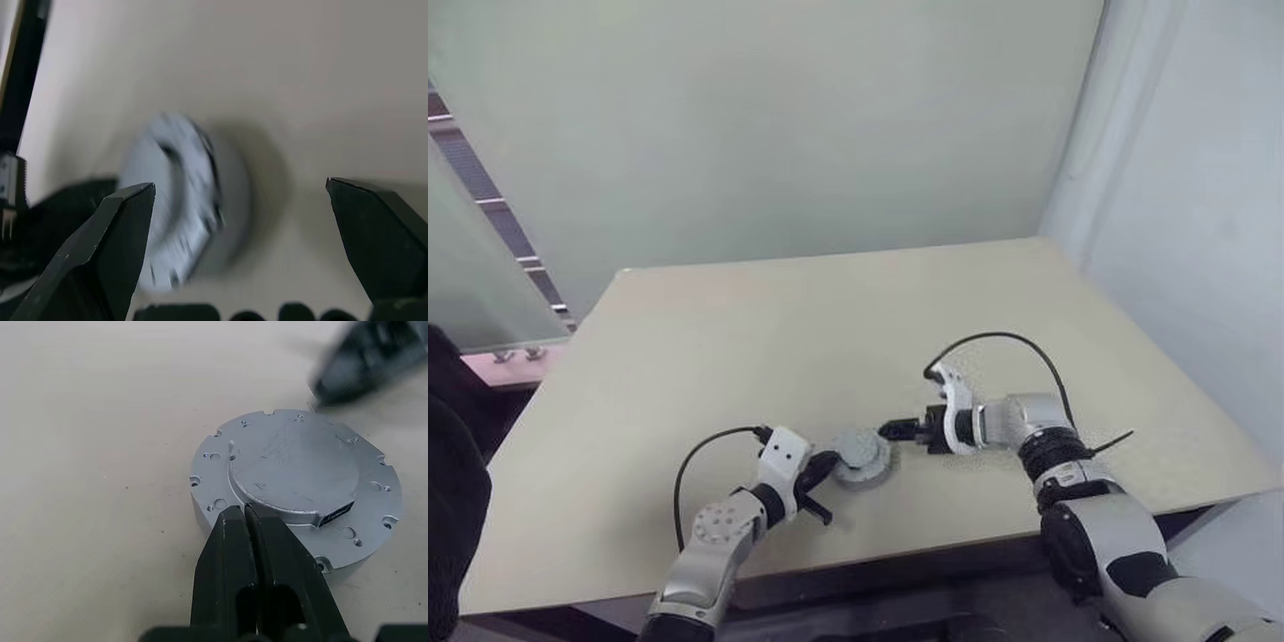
Let me know the depth of the round silver-grey motor housing at 298,482. Answer in a sentence.
Answer:
Its depth is about 110 mm.
What's the distance from my viewpoint to the surface at 254,498? Tell me briefly.
Answer:
About 106 mm.
Depth reading at the surface at 267,530? Answer in a sentence.
Answer:
That's 74 mm.
What is the distance between the round silver-grey motor housing at 298,482 and the surface at 356,583, measured point to point? Tell me briefly.
Answer:
approx 56 mm
Is the distance from the camera to the surface at 345,448 greater than the distance to the surface at 339,531? Write 1 for yes and 0 for no.
Answer:
1
Depth reading at the surface at 356,583? Tell me briefly.
Answer:
About 120 mm from the camera.
how about the surface at 146,491, is it farther than 330 mm from the camera
Write 1 for yes and 0 for no.
Answer:
0
Can you tell how far the surface at 393,619 is from the camera? Answer in a sentence.
Answer:
Its depth is about 111 mm.
